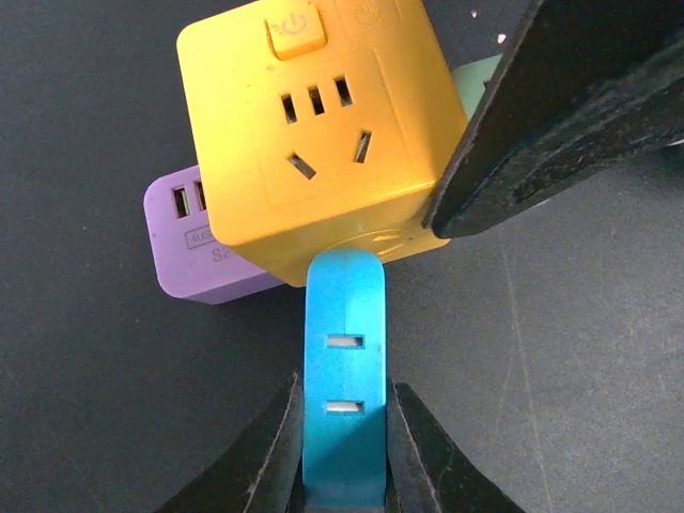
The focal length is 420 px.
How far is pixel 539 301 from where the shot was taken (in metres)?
0.163

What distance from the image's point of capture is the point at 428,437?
6.6cm

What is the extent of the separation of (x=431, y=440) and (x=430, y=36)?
81 millimetres

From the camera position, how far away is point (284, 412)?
2.86 inches

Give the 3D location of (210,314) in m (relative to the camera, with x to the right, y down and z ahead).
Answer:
(-0.057, 0.024, 0.181)

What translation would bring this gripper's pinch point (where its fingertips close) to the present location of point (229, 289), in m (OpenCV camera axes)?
(-0.043, -0.022, 0.062)

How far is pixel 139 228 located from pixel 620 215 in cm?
20.7

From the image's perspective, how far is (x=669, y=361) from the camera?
0.500 feet

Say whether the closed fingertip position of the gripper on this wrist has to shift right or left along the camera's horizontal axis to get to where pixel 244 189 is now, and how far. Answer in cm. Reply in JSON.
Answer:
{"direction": "left", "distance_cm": 2.2}

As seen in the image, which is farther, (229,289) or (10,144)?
(10,144)

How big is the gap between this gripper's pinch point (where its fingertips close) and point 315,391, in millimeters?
18

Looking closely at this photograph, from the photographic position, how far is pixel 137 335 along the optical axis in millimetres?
184

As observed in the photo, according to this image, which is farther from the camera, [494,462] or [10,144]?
[10,144]

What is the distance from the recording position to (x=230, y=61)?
9.6 centimetres

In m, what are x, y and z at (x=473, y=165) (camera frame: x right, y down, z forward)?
(0.023, -0.016, 0.073)

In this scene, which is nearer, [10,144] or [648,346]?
[648,346]

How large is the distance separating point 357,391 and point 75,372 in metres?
0.162

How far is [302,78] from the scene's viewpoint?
9.3 cm

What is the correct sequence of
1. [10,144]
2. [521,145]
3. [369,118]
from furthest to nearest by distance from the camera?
[10,144], [369,118], [521,145]

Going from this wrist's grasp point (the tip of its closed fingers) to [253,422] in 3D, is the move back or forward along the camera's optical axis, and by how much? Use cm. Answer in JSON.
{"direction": "back", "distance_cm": 2.6}

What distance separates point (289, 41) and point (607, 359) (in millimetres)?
154

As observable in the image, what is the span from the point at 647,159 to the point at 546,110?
5.88 inches

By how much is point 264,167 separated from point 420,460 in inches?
2.49

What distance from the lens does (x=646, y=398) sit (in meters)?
0.151

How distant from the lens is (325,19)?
0.095m

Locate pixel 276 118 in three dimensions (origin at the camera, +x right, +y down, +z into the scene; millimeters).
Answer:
(-15, -31, 92)

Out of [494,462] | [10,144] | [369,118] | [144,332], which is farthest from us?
[10,144]
